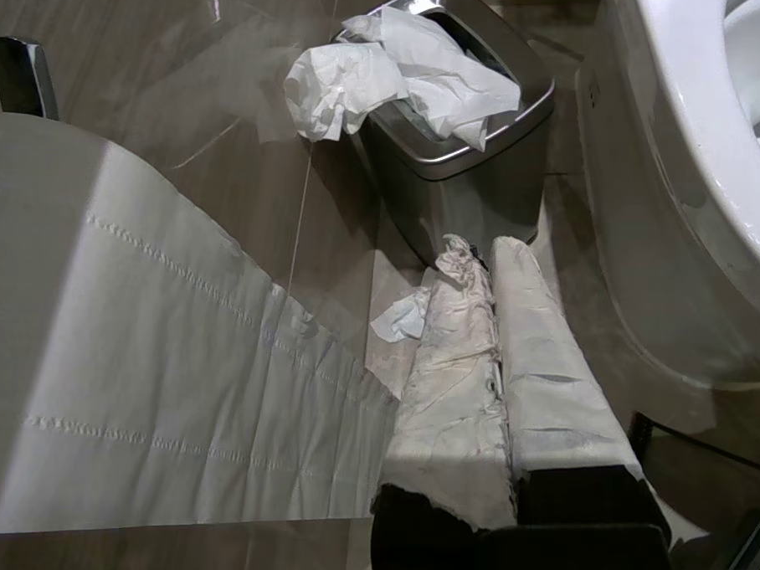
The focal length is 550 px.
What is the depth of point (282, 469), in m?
0.237
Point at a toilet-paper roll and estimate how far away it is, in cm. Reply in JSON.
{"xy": [66, 317], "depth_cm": 12.3}
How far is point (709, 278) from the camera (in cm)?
43.2
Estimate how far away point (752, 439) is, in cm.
63.4
